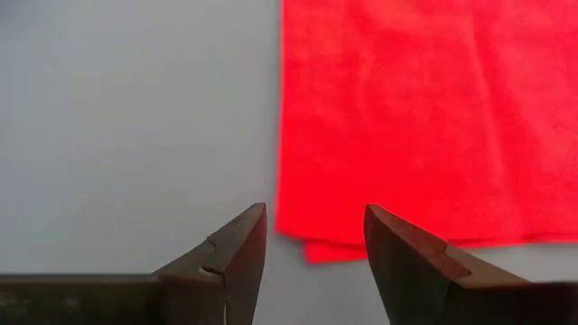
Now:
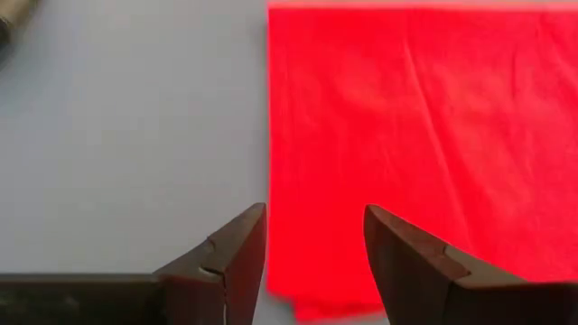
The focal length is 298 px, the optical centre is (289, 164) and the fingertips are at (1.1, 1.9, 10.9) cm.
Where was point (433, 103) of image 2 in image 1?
[482, 19]
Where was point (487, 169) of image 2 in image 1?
[538, 102]
